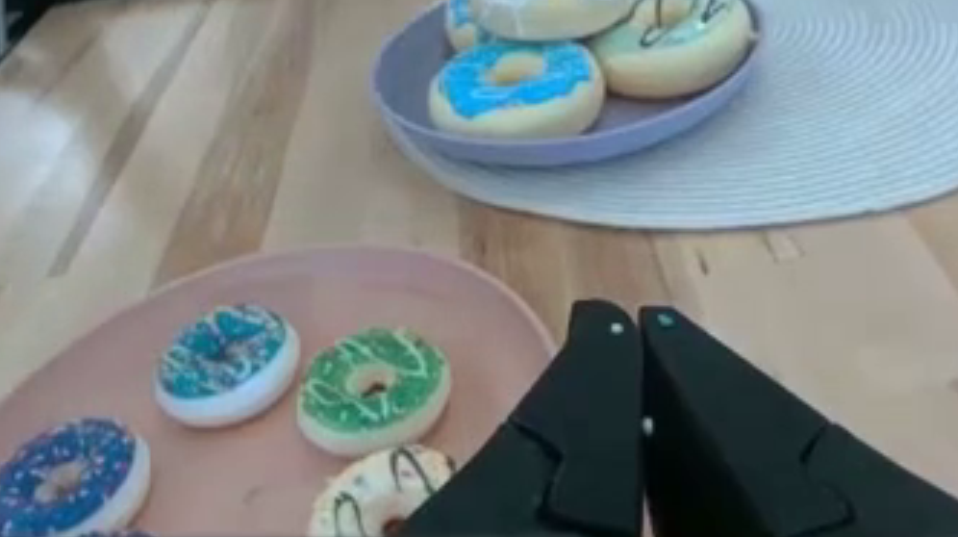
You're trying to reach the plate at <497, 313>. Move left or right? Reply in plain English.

Pretty sure it's left.

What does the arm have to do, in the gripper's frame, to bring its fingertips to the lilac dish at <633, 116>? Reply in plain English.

The gripper should go 0.030 m right, 0.071 m down and 0.328 m forward.

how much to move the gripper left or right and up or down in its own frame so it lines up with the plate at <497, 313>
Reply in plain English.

In the gripper's own frame, pointing the fingers straight at the plate at <497, 313> calls for a shift of 0.027 m left and 0.098 m down.

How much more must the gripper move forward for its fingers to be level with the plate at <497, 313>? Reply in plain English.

Estimated 0.187 m.

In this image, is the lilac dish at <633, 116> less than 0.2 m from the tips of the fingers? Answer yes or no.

No.

